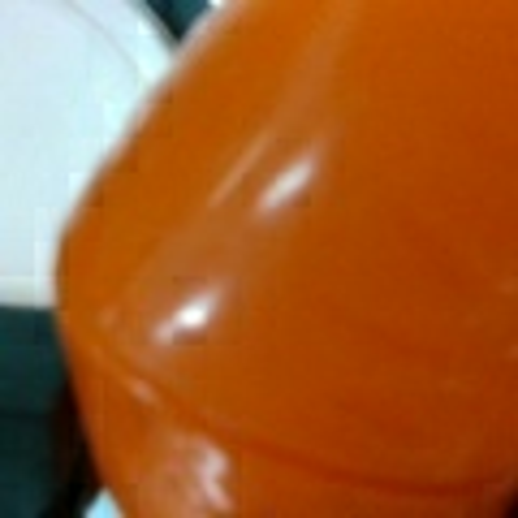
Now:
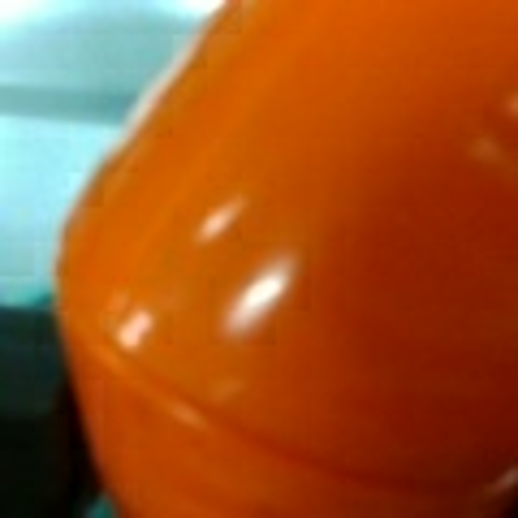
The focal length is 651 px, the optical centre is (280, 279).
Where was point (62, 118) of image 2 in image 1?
out of view
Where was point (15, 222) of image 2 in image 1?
out of view
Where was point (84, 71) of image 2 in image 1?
out of view
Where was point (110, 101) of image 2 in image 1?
out of view
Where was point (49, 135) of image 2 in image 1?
out of view
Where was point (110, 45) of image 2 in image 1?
out of view
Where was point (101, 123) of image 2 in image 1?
out of view
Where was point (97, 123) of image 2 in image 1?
out of view
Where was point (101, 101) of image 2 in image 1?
out of view
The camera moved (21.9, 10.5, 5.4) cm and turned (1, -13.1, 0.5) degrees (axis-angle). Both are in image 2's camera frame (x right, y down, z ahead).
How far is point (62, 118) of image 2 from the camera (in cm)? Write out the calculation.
Match in image 1: out of view, so can't triangulate
Estimated depth ≈ 11.7 cm
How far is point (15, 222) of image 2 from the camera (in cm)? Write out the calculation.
Match in image 1: out of view, so can't triangulate
Estimated depth ≈ 12.8 cm
